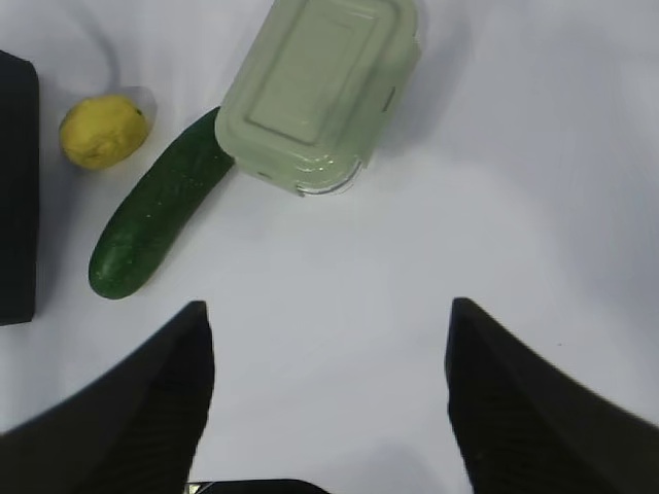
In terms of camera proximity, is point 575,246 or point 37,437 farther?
point 575,246

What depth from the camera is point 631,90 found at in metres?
0.322

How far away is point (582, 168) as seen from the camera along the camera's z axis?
1.044 feet

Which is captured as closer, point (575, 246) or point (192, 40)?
point (575, 246)

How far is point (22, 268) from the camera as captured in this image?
1.273 feet

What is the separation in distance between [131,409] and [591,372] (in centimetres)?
28.4

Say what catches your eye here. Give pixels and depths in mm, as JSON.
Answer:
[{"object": "lunch box", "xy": [319, 89], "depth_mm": 311}]

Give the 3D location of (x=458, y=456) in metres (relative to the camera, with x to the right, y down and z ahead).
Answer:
(0.074, 0.134, 0.298)

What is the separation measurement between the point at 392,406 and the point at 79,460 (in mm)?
274

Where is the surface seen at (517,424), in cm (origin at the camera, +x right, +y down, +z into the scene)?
(2.9, 3.1, 8.0)

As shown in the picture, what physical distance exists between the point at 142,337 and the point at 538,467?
34.4 centimetres

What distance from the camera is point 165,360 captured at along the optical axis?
0.292 ft

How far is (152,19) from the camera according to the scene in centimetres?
43.9

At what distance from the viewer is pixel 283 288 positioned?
350 mm

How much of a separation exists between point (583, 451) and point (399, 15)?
11.59 inches

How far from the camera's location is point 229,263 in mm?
365

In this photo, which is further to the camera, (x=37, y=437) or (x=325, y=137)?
(x=325, y=137)

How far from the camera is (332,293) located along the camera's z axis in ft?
1.115
